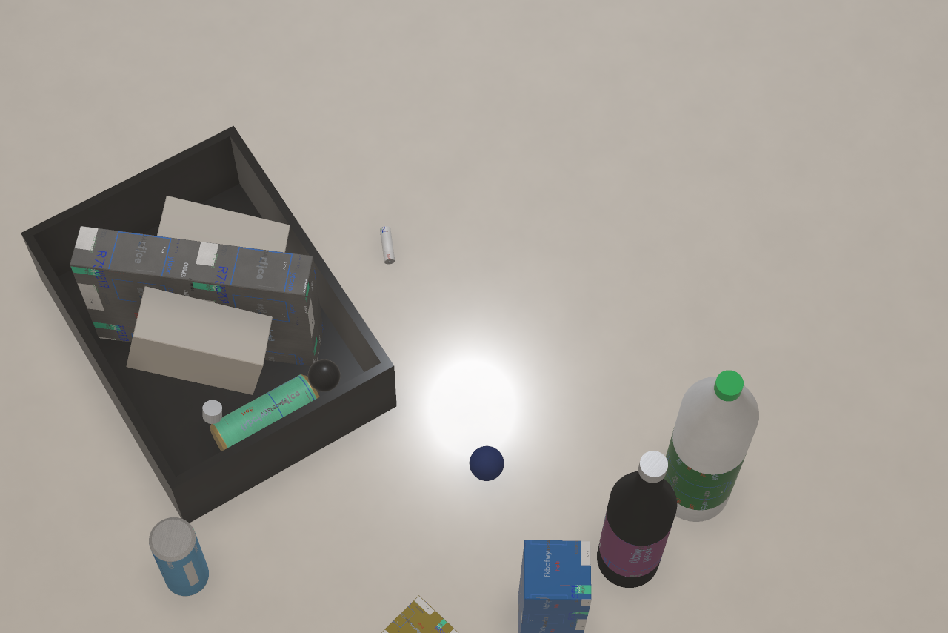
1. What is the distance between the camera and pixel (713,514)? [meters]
2.16 metres
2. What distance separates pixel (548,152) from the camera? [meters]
2.40 metres
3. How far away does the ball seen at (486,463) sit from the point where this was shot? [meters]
2.15 metres
